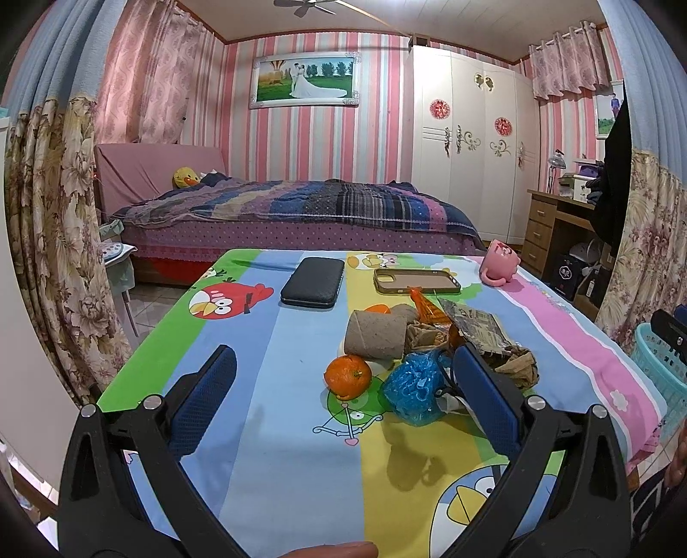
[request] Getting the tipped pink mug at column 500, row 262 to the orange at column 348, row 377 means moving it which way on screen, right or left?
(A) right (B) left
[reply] B
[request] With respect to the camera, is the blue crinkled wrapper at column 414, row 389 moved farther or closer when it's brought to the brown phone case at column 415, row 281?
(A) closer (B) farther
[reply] B
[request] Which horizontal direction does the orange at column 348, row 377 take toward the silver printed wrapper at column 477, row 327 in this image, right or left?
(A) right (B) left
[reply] A
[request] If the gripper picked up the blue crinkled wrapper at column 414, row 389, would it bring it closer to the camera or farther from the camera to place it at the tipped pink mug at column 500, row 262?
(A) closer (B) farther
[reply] B
